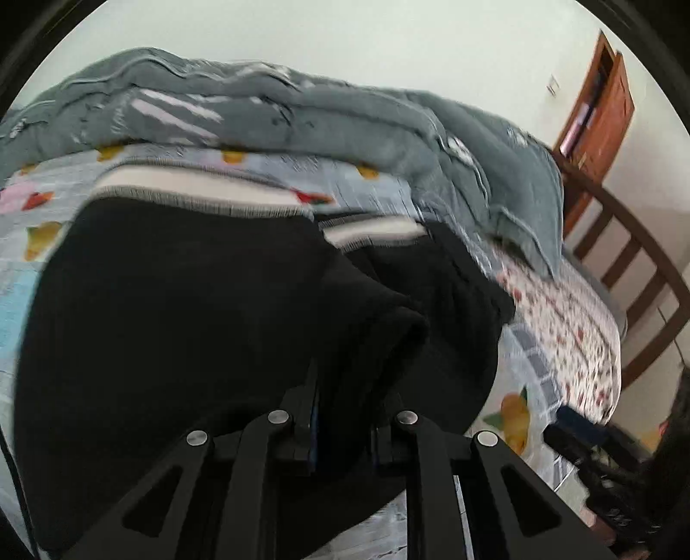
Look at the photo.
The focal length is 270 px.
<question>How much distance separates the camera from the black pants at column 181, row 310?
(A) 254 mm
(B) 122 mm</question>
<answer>(B)</answer>
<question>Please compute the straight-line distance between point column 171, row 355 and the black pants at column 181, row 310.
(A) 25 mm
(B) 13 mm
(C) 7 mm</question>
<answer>(A)</answer>
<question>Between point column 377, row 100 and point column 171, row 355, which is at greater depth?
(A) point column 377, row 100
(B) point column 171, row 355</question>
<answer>(A)</answer>
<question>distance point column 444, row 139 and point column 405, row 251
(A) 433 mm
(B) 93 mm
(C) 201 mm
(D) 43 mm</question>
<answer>(A)</answer>
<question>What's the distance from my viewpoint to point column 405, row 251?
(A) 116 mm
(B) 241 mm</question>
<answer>(B)</answer>
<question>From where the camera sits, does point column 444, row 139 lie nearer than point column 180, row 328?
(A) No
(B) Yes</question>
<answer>(A)</answer>
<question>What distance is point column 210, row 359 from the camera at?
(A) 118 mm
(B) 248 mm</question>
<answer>(A)</answer>
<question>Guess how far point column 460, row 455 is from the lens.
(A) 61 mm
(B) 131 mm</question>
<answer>(A)</answer>
